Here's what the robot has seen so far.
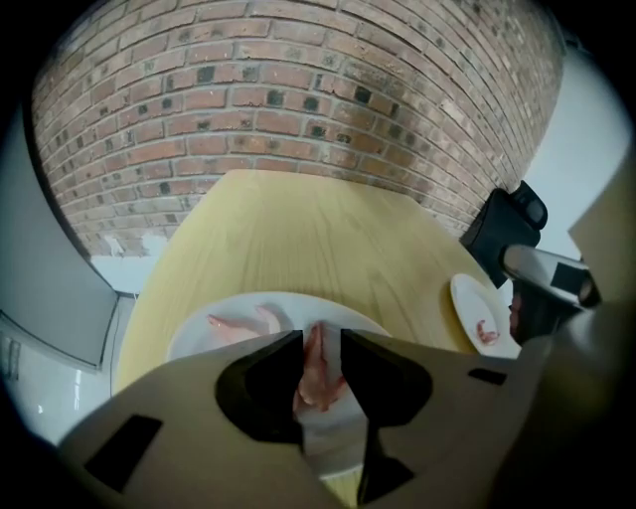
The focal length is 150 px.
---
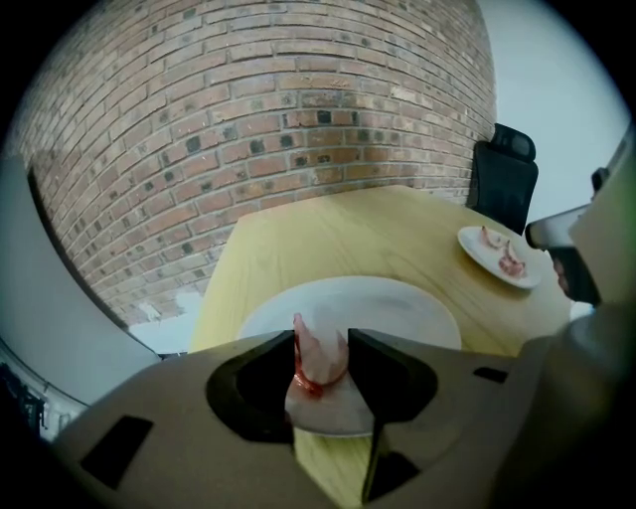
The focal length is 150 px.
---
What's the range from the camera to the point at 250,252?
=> Roughly 249 millimetres.
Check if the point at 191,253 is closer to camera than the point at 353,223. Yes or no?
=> No.
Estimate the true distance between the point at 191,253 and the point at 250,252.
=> Roughly 388 millimetres.
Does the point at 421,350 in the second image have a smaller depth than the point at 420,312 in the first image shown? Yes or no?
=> Yes.
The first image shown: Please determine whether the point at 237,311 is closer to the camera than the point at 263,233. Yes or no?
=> Yes.
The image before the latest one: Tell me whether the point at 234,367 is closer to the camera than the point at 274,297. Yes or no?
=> Yes.
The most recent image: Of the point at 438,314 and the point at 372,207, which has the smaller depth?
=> The point at 438,314.
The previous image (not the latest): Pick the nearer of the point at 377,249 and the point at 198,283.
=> The point at 198,283.
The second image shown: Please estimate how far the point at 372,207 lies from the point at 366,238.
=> Roughly 152 millimetres.
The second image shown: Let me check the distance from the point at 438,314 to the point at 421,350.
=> Roughly 70 millimetres.
